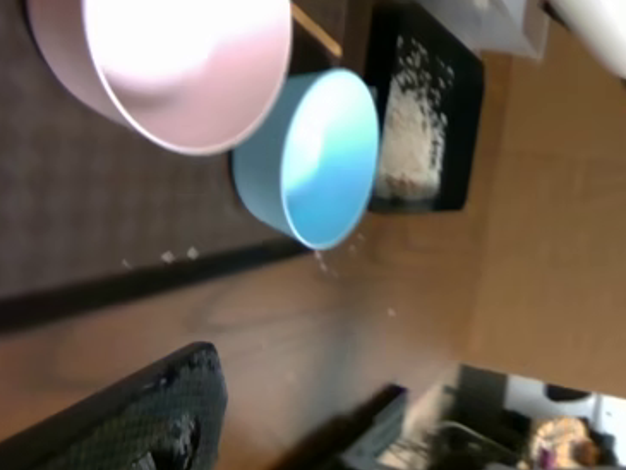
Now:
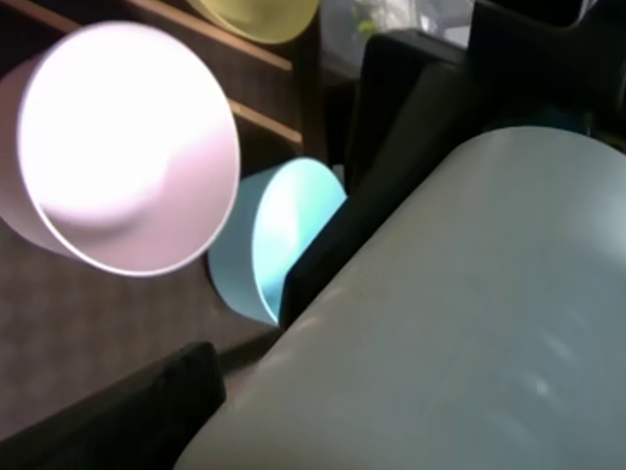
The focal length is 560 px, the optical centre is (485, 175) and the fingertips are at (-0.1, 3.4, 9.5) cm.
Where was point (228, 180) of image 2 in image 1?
[274, 75]
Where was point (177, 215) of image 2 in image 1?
[217, 100]
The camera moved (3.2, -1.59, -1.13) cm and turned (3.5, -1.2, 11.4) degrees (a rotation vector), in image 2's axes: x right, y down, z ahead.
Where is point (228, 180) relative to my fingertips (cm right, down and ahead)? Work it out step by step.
Match in image 1: (274, 75)
Lens distortion: small
Corrected for the turn = (274, 75) rotated by (-3.5, 1.2, -11.4) degrees = (277, 152)
Disparity in x = 277 - 228 = 49 px
Pixels from centre = 277 - 485 = -208 px
Depth = (focal length · move right - pixels from centre · move ahead) / disparity = (560 · 3.2 - (-208) · (-1.13)) / 49 = (1792 - 235.04) / 49 = 1556.96 / 49 = 31.8 cm
Right of the camera = (x - centre x) · depth / focal length = (228 - 485) · 31.8 / 560 = -14.6 cm
Down from the camera = (y - centre y) · depth / focal length = (180 - 175) · 31.8 / 560 = 0.3 cm
Offset = (right, down, depth) - fingertips = (-14.6, 0.3, 31.8) - (-0.1, 3.4, 9.5) = (-14.5, -3.1, 22.3) cm
Between the fingers? no
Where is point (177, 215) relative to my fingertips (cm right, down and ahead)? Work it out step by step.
Match in image 1: (217, 100)
Lens distortion: small
Corrected for the turn = (217, 100) rotated by (-3.5, 1.2, -11.4) degrees = (226, 187)
Disparity in x = 226 - 177 = 49 px
Pixels from centre = 226 - 485 = -259 px
Depth = (focal length · move right - pixels from centre · move ahead) / disparity = (560 · 3.2 - (-259) · (-1.13)) / 49 = (1792 - 292.67) / 49 = 1499.33 / 49 = 30.6 cm
Right of the camera ≈ -17.0 cm
Down from the camera ≈ 2.2 cm
Offset = (right, down, depth) - fingertips = (-17.0, 2.2, 30.6) - (-0.1, 3.4, 9.5) = (-16.9, -1.2, 21.1) cm
Between the fingers? no
